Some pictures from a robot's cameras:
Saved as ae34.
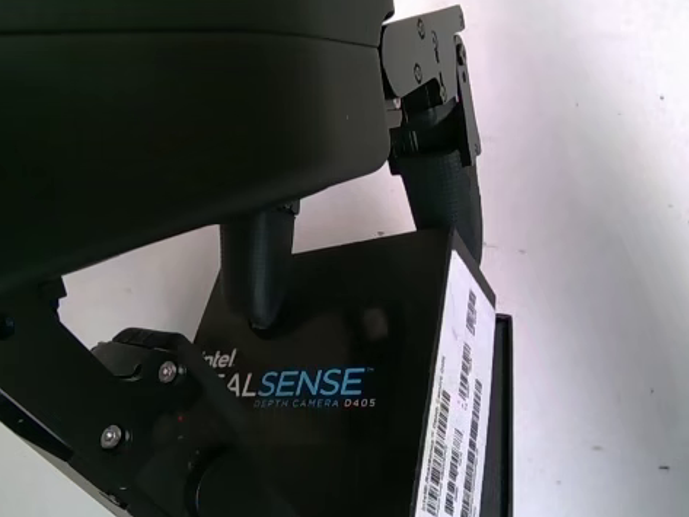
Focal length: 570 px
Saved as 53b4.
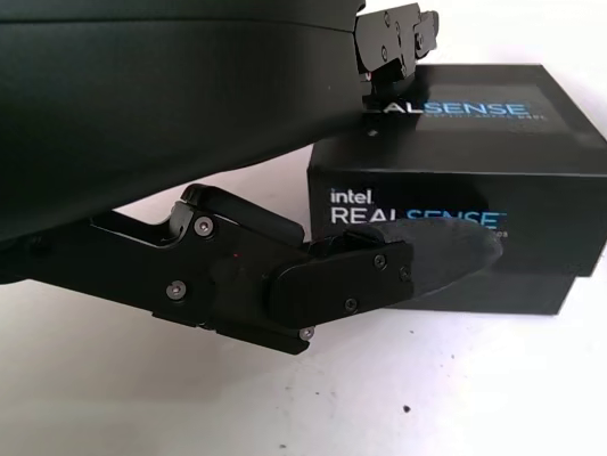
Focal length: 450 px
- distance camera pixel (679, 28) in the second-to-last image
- Pixel (679, 28) in the second-to-last image is at a depth of 309 millimetres.
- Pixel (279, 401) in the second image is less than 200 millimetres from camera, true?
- yes
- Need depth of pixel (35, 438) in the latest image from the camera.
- Seen from the camera, pixel (35, 438) in the latest image lies at a depth of 147 millimetres.
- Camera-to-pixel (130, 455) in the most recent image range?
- Measured from the camera, pixel (130, 455) in the most recent image is 140 millimetres away.
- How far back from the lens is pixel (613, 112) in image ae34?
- From where the picture was taken, pixel (613, 112) in image ae34 is about 289 millimetres away.
